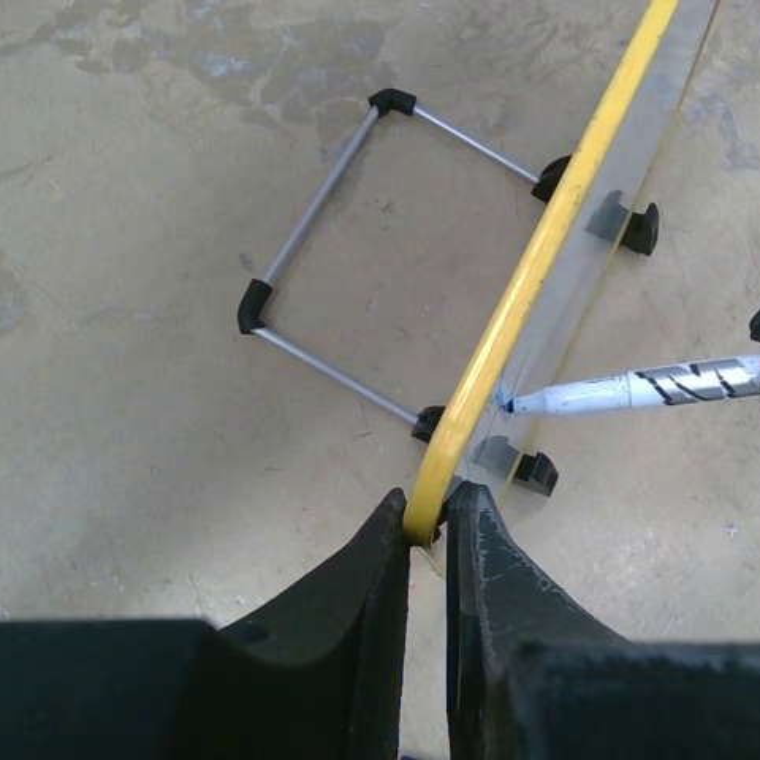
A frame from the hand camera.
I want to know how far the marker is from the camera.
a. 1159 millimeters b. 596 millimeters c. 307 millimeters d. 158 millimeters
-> d
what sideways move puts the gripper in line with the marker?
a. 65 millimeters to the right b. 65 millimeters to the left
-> a
